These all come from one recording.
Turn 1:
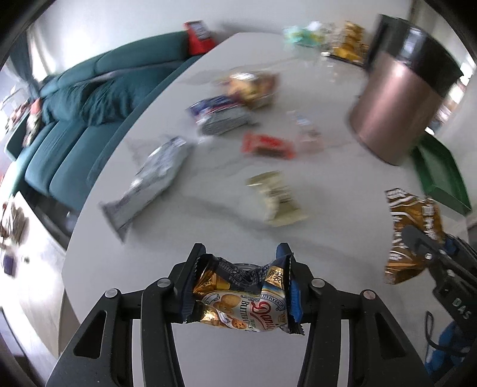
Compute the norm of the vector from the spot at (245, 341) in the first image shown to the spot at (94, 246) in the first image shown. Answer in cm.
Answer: 19.1 cm
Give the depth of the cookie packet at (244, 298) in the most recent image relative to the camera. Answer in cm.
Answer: 7.7 cm
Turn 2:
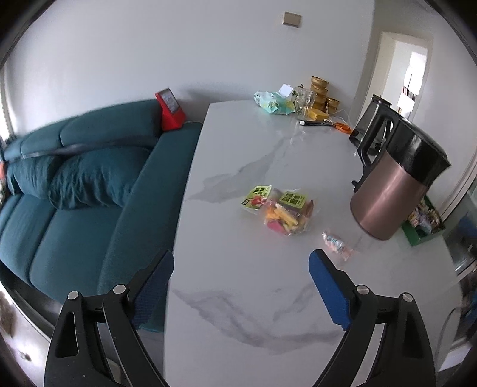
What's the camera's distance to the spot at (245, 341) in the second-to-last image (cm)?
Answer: 12.8 cm
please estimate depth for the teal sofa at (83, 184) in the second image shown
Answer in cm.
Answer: 65.8 cm
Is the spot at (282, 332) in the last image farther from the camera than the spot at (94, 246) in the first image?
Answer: yep
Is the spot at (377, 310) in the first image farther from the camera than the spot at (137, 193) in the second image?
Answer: nope
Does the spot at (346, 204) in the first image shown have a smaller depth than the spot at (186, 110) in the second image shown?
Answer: yep
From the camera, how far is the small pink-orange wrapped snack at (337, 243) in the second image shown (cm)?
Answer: 28.0 cm
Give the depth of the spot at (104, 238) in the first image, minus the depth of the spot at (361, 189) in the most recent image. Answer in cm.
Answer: -17.8 cm
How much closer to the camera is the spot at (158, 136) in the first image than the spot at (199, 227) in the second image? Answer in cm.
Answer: 6.6 cm
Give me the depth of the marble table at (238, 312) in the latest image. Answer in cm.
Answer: 21.0 cm
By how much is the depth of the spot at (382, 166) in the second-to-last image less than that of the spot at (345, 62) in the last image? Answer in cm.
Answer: 44.1 cm
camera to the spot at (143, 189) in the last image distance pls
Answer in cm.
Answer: 50.9 cm
